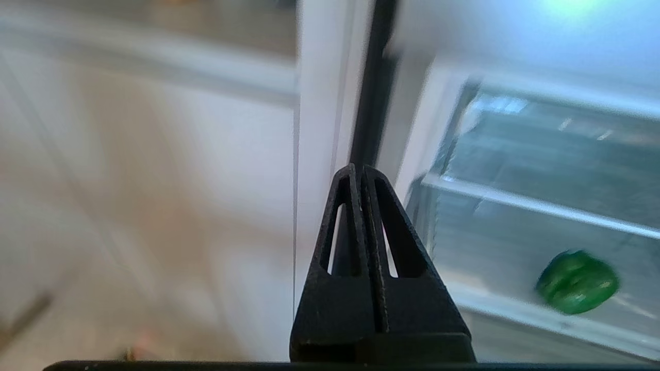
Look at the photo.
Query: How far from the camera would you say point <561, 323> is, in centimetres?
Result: 44.3 centimetres.
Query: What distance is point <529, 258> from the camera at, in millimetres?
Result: 491 millimetres.
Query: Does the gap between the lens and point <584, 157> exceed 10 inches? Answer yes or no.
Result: Yes.
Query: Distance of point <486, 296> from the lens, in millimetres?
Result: 467 millimetres.
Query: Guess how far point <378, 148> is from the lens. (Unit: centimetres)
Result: 44.4 centimetres.
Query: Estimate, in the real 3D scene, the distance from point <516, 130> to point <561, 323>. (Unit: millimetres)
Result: 267 millimetres.
